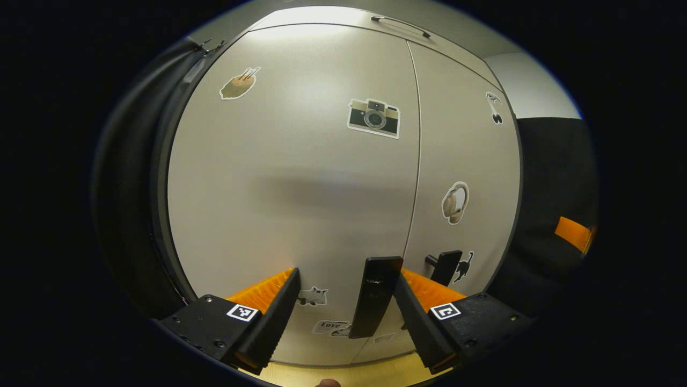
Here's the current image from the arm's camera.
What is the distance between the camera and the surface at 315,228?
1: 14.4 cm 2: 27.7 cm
1: 14.4 cm
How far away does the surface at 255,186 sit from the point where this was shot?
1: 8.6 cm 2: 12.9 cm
2: 12.9 cm
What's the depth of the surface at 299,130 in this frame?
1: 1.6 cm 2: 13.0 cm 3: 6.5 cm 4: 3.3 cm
2: 13.0 cm
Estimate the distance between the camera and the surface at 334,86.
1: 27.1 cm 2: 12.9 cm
2: 12.9 cm
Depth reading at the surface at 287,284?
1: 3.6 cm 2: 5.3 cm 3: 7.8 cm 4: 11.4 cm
4: 11.4 cm
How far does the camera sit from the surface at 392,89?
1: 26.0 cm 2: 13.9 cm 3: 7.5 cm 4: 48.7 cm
2: 13.9 cm
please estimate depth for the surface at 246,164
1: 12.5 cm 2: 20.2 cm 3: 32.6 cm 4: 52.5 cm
1: 12.5 cm
